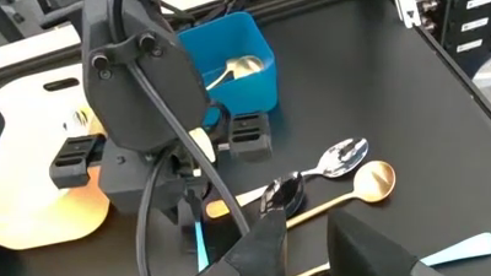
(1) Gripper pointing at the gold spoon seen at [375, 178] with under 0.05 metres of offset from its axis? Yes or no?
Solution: no
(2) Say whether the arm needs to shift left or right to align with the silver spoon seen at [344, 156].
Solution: right
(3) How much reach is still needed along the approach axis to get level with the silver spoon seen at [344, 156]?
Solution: Something like 268 millimetres.
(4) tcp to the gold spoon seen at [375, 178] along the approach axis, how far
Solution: 241 millimetres in the pointing direction.
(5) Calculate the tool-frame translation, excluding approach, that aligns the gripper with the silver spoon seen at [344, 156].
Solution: Shift 64 millimetres right and 77 millimetres down.
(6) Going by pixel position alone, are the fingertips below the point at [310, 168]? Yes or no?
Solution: Yes.
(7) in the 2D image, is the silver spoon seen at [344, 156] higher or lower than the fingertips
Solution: In the 2D image, the silver spoon seen at [344, 156] appears higher than the fingertips.
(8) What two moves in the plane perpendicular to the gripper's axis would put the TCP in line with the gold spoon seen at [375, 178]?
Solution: It's 88 millimetres right and 89 millimetres down.
